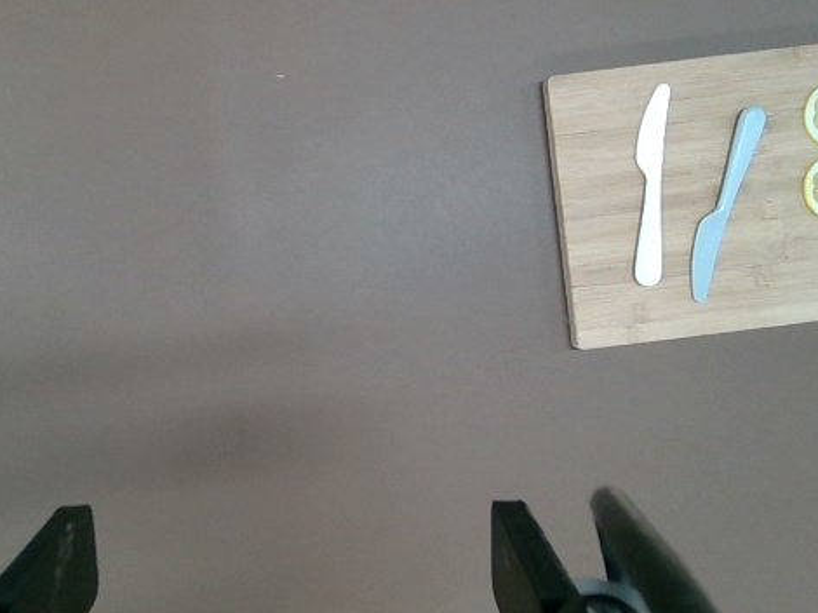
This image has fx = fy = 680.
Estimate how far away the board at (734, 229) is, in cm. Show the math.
Physical size: about 23.7 cm
Endpoints: (714, 56), (746, 327)
Size in pixels = sqrt((746 - 714)^2 + (327 - 56)^2) = 273 px
Depth = focal length * physical size / size in pixels = 680 * 23.7 / 273 = 59.0 cm
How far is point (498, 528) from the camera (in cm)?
14.1
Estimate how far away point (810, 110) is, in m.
0.577
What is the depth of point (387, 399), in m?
0.595
